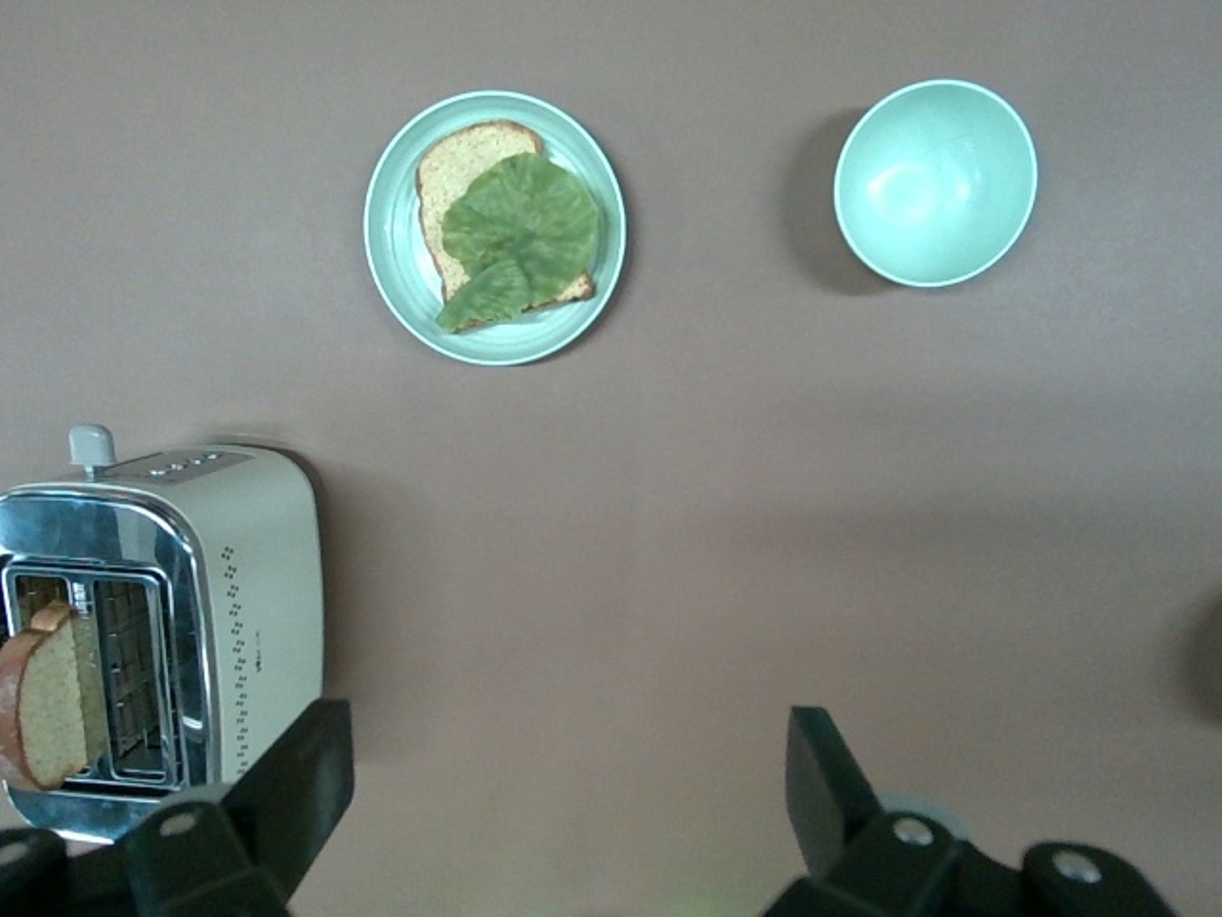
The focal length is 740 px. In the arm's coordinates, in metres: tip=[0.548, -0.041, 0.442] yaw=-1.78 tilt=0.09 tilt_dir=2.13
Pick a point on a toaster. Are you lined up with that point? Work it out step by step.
Toaster: at (165, 639)
Going straight down, the gripper lands at: (641, 459)
Gap right in the picture ≈ -0.305 m
Gap up in the picture ≈ -0.089 m
Picture right, in the arm's axes = (cos(yaw), sin(yaw)) = (cos(-1.78), sin(-1.78)) = (-0.208, -0.978)
Picture up, in the arm's axes = (-sin(yaw), cos(yaw)) = (0.978, -0.208)
Move = gap right × picture right + gap up × picture up = -0.305 × (-0.208, -0.978) + (-0.089) × (0.978, -0.208) = (-0.024, 0.317) m
Goal = tip + move = (0.548, -0.041) + (-0.024, 0.317) = (0.524, 0.276) m
Distance to move = √((-0.024)² + 0.317²) = 0.318 m
Lined up (within 0.02 m)? 0.318 ≥ 0.02, so no
